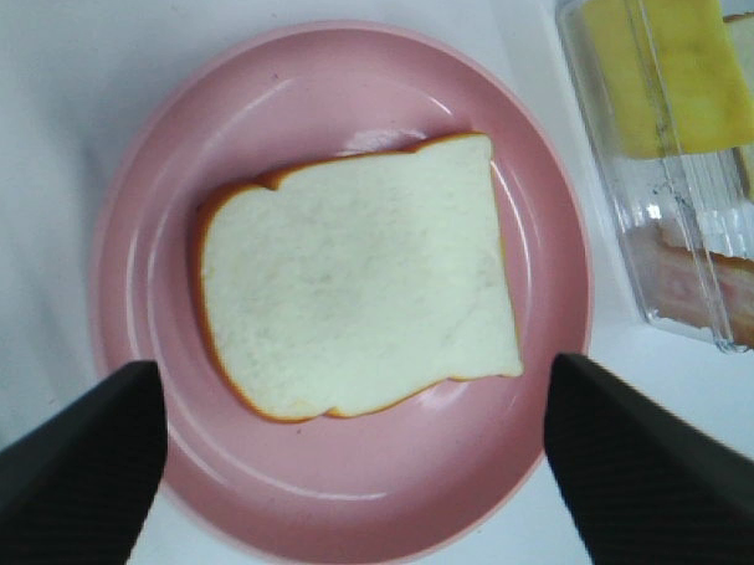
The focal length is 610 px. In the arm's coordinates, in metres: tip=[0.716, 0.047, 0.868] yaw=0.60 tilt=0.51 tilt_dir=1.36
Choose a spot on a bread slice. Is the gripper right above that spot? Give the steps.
Bread slice: at (349, 276)
Going straight down, the gripper lands at: (232, 320)
Error right in the image: about 0.046 m
Error up in the image: about 0.016 m
Image right, in the arm's axes = (cos(yaw), sin(yaw)) = (cos(0.60), sin(0.60)) = (0.825, 0.565)
Image up, in the arm's axes = (-sin(yaw), cos(yaw)) = (-0.565, 0.825)
Move = error right * image right + error up * image up = 0.046 * (0.825, 0.565) + 0.016 * (-0.565, 0.825) = (0.029, 0.039) m
Target = tip + move = (0.716, 0.047) + (0.029, 0.039) = (0.745, 0.086) m
Distance to move = sqrt(0.029^2 + 0.039^2) = 0.049 m
Lined up (within 0.02 m)? 0.049 >= 0.02, so no
